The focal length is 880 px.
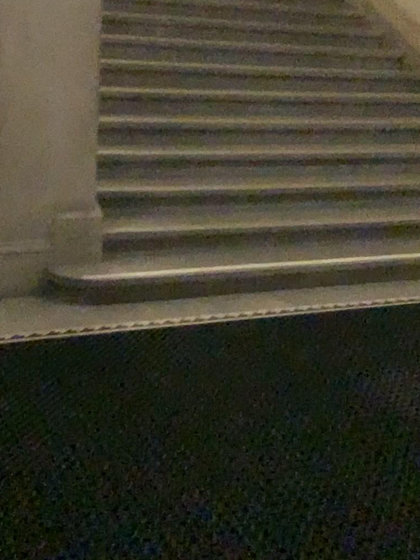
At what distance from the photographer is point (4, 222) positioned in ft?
14.3

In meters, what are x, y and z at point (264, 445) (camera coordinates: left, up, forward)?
(-0.19, -0.57, 3.07)

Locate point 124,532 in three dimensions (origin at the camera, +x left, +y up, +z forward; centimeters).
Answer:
(24, -70, 250)

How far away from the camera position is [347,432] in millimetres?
3196

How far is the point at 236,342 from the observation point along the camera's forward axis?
4.03 meters

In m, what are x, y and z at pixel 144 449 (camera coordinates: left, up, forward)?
(0.22, -0.57, 3.00)

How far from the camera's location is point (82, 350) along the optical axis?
12.6 feet

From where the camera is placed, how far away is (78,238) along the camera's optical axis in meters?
4.78

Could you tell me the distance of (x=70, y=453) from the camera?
115 inches

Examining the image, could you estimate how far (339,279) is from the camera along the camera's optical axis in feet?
16.2

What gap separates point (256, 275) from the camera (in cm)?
487

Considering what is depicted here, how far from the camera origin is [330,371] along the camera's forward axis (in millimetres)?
3756
